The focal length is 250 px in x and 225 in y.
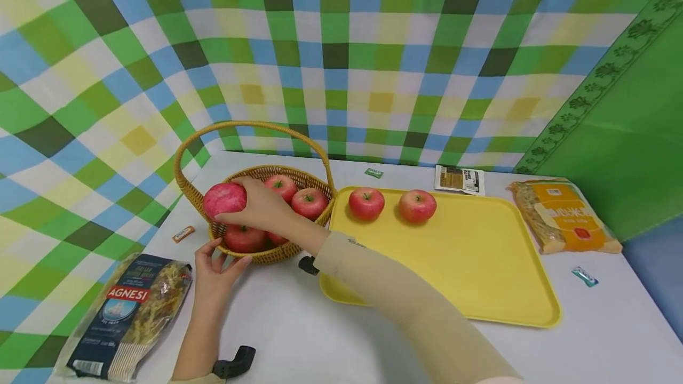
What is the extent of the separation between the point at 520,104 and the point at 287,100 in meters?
0.521

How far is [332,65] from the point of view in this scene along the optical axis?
1.719 feet

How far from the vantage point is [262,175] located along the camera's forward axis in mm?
592

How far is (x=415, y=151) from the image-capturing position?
2.281 ft

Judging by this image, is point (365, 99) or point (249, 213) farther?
point (365, 99)

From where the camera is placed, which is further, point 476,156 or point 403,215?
point 476,156

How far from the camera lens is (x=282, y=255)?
0.485m

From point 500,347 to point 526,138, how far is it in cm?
51.1

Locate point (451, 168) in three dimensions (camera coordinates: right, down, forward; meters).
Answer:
(0.310, -0.073, 0.680)

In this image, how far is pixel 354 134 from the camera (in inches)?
26.51

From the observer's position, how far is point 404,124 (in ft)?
2.024

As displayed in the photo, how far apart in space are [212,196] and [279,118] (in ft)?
1.095

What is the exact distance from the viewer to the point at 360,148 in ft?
2.322

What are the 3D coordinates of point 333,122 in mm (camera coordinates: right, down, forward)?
(-10, -202, 646)

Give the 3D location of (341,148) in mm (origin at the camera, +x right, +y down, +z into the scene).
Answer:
(12, -143, 723)

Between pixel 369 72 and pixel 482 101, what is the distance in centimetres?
25.1

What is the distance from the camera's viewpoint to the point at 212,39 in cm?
51.2

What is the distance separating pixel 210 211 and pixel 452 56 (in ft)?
1.748

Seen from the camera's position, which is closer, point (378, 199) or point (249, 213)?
point (249, 213)

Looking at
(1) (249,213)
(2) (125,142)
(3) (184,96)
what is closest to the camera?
(1) (249,213)

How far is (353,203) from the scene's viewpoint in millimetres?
543

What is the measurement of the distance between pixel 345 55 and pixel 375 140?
0.254 m

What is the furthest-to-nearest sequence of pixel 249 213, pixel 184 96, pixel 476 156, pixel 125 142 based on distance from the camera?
pixel 476 156 > pixel 184 96 > pixel 125 142 > pixel 249 213
